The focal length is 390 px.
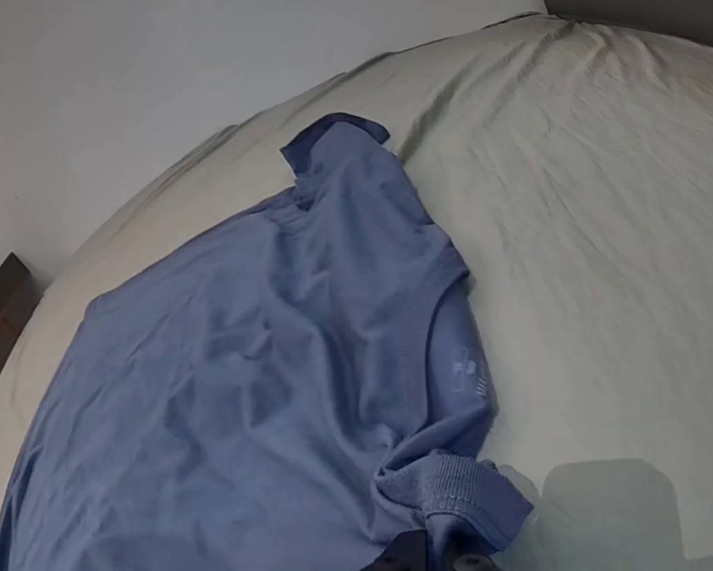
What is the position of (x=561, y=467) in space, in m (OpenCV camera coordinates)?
(0.076, 0.068, 0.122)

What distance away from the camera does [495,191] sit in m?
0.275

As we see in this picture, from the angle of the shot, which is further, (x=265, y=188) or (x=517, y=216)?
(x=265, y=188)

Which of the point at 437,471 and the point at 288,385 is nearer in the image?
the point at 437,471

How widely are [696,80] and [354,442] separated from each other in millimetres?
539

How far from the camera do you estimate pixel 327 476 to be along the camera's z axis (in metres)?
0.158

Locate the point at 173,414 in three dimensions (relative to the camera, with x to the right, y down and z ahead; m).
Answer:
(-0.128, 0.079, 0.242)

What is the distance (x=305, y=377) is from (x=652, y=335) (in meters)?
0.175

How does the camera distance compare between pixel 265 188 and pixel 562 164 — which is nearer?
pixel 562 164

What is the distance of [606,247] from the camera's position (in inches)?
7.49

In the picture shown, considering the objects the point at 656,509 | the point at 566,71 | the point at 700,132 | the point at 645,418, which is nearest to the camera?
the point at 656,509

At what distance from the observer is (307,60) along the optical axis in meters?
1.122

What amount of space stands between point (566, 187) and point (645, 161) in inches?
2.85

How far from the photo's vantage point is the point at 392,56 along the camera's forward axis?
1057 mm

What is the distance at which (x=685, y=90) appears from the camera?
0.992 ft

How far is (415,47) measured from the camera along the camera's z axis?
41.89 inches

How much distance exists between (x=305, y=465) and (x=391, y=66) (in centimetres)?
96.6

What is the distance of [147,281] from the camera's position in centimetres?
48.2

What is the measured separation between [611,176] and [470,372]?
0.191 metres

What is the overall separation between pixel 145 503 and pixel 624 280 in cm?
31.1

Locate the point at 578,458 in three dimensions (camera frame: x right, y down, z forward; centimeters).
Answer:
(8.3, 6.4, 12.1)

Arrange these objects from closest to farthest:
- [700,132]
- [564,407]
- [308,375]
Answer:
1. [564,407]
2. [308,375]
3. [700,132]

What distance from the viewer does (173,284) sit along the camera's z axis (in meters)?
0.423
